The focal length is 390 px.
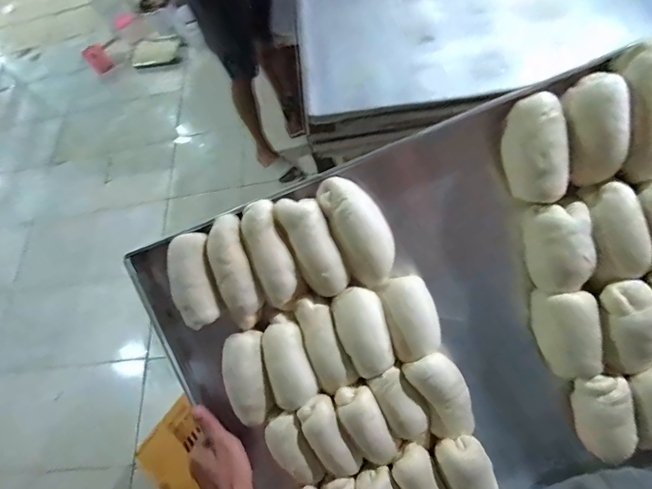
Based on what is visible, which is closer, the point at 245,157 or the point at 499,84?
the point at 499,84

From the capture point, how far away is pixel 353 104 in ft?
2.59

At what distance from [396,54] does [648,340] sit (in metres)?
0.66

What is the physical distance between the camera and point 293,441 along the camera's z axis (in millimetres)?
451

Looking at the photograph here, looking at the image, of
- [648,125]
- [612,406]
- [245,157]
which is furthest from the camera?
[245,157]

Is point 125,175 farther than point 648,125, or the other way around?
point 125,175

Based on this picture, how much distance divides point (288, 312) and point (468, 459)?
257 mm

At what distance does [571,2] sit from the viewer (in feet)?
2.50

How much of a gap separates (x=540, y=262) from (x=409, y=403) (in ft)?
0.69

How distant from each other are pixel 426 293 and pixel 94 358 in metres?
2.08

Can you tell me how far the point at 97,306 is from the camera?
6.759 feet

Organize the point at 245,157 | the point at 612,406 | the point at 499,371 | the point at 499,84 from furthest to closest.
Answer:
the point at 245,157
the point at 499,84
the point at 499,371
the point at 612,406

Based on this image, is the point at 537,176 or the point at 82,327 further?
the point at 82,327

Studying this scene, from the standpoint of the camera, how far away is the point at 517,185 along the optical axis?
408mm

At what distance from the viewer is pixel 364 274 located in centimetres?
42.9

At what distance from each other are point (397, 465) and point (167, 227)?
63.39 inches

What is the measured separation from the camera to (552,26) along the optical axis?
2.500ft

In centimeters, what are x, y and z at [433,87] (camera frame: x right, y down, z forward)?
(21.5, -31.8, 79.6)

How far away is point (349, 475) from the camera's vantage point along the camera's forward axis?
0.46 meters

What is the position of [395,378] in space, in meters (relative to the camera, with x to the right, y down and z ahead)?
(0.077, 0.150, 0.439)

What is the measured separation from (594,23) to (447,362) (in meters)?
0.73

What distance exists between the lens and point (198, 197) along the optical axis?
1722 mm

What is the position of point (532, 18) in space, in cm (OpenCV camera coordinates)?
(39.8, -43.8, 76.7)
